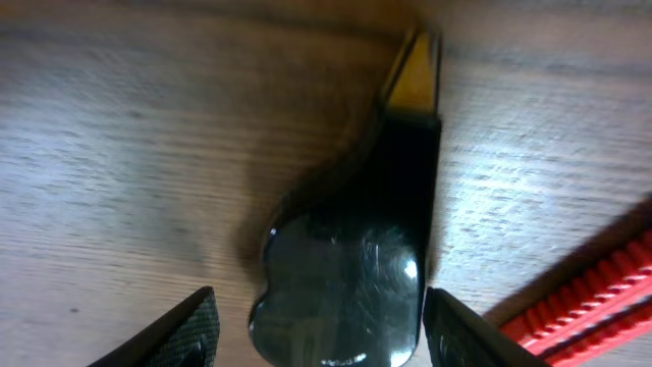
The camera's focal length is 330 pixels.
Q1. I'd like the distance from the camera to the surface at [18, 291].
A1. Its depth is about 11.6 cm.

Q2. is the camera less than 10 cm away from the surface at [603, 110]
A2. yes

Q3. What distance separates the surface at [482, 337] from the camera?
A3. It's roughly 6.4 cm from the lens.

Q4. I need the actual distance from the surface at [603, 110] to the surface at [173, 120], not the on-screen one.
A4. roughly 9.1 cm

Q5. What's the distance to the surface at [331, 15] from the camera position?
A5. Close to 6.0 cm.

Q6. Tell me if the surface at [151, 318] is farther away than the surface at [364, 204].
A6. yes

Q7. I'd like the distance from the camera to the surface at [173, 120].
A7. Its depth is about 7.4 cm.

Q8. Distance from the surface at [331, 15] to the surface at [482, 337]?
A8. Just about 6.8 cm.

